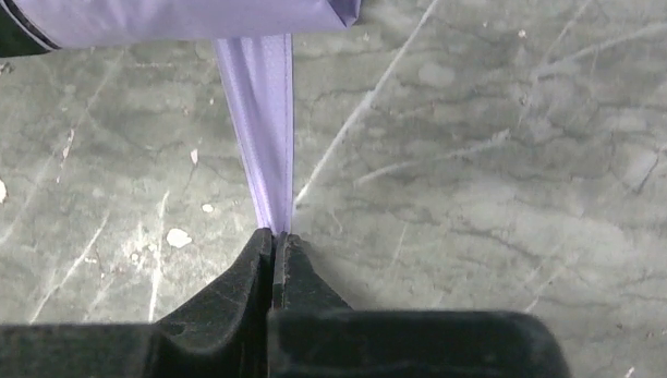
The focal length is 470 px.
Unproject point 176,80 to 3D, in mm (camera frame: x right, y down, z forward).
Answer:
(-52, -36, 152)

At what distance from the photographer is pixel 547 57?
0.447ft

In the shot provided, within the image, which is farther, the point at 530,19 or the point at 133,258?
the point at 133,258

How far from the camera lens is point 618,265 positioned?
140mm

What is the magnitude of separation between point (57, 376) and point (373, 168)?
0.399ft

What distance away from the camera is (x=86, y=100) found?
15.8 cm

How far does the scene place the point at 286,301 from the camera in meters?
0.090

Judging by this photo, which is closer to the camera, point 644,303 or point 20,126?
point 644,303

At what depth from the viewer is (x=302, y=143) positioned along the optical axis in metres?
0.149

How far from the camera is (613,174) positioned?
13.7 centimetres

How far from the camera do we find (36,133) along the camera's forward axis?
16.2 centimetres

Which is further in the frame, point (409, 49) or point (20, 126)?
point (20, 126)

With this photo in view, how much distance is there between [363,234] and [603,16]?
90 millimetres

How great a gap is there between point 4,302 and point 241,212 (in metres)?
0.104

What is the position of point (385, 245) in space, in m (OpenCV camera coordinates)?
(0.016, 0.018, 0.148)

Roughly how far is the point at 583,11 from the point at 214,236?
128 mm

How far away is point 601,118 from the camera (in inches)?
5.36

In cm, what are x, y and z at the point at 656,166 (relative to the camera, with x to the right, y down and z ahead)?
(8.8, -0.6, 13.5)

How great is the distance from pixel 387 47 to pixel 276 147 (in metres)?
0.046

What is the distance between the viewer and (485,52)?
13.8 centimetres

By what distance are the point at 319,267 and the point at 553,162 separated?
0.076 m
